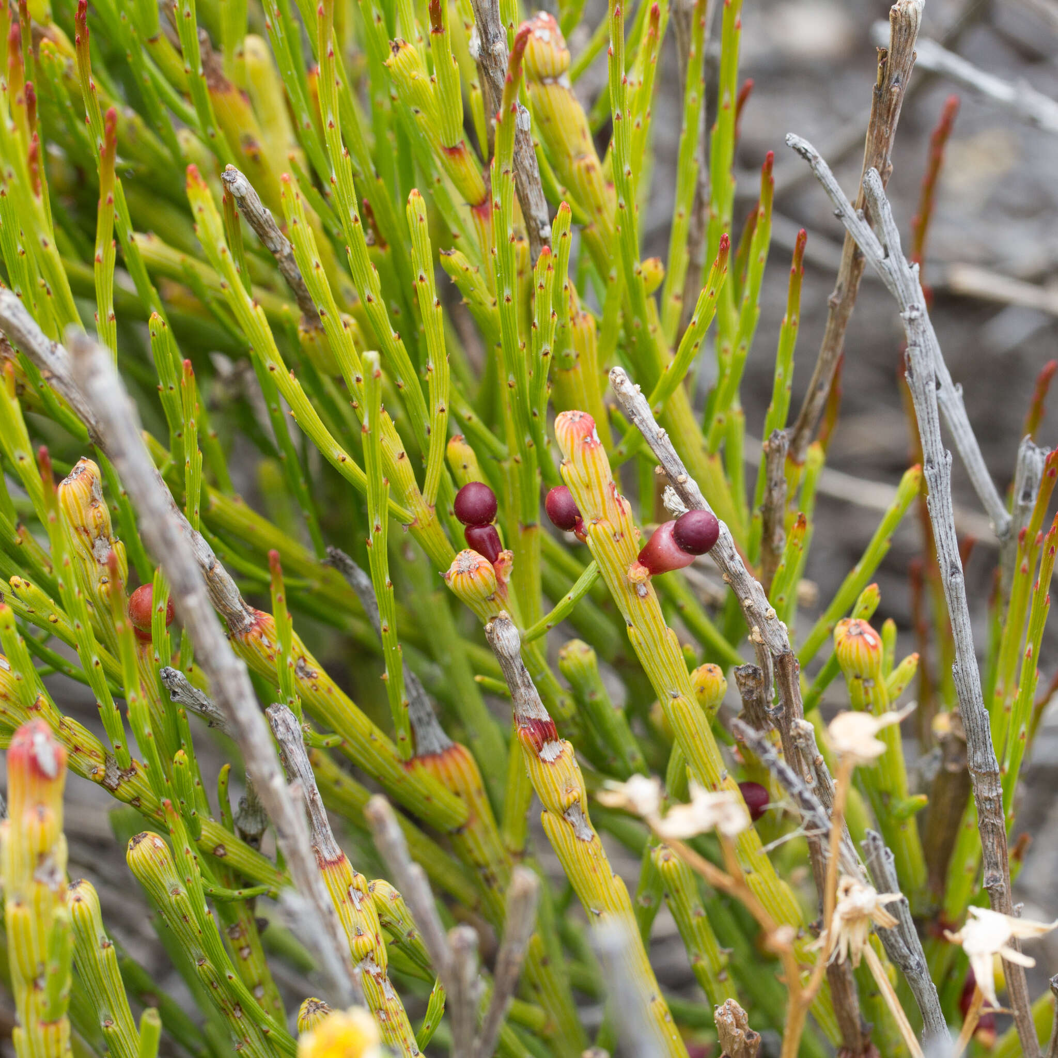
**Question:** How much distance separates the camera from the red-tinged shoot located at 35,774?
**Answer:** 15.2 cm

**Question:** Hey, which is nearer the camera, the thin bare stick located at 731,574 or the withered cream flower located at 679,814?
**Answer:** the withered cream flower

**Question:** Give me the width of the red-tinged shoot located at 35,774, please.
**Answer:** 0.6 cm

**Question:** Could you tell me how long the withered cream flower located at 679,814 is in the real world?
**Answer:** 1.5 cm

